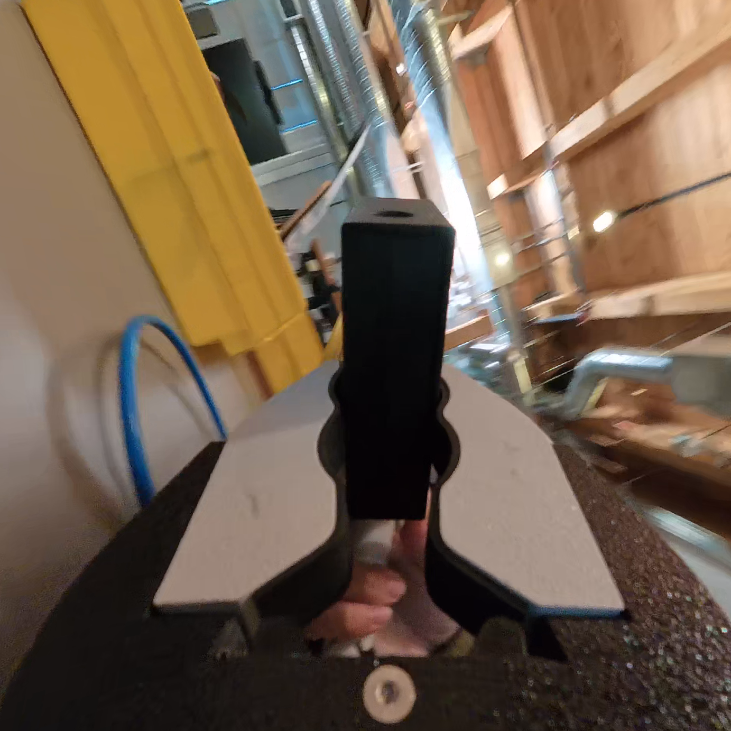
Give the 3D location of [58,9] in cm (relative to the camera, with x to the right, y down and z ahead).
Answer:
(-21.6, -25.0, 34.1)

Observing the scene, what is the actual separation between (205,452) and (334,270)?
3732 millimetres

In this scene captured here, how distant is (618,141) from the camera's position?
308.9 cm

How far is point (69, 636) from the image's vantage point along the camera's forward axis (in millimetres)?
58

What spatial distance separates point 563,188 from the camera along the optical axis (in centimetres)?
297.0

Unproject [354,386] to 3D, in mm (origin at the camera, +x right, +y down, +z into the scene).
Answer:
(-2, 6, 111)

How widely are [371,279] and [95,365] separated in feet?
0.492

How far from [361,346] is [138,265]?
0.287 metres

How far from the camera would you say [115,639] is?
57mm

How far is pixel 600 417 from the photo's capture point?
373.2 centimetres

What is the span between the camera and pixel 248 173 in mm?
359

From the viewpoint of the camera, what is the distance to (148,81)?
349 mm

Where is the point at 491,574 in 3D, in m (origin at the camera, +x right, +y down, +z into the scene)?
(0.020, 0.033, 0.062)

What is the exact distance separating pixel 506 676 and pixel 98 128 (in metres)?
0.429

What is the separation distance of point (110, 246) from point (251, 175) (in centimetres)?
12.6

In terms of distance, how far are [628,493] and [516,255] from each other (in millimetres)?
2523

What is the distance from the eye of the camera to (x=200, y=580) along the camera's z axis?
0.064 meters

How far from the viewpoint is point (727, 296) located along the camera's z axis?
2.277 metres
